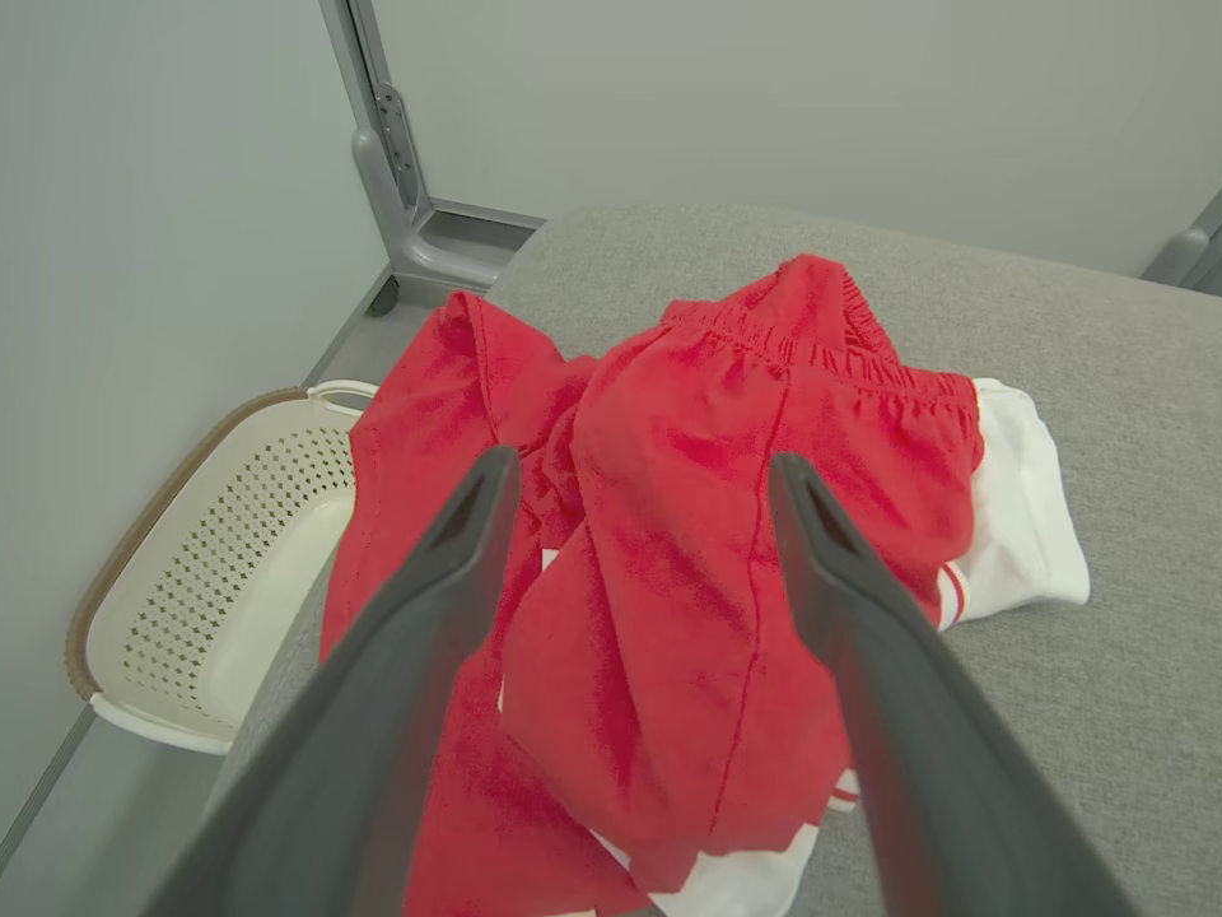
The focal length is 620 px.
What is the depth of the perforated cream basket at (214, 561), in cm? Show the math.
True span: about 31.1 cm
Edge pixels: (126, 729), (307, 388)
Span in the image = sqrt((307 - 126)^2 + (729 - 388)^2) = 386 px
Depth = focal length * true span / span in the image = 620 * 31.1 / 386 = 50.0 cm
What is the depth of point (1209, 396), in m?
0.323
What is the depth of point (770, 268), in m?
0.387
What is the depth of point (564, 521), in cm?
24.4
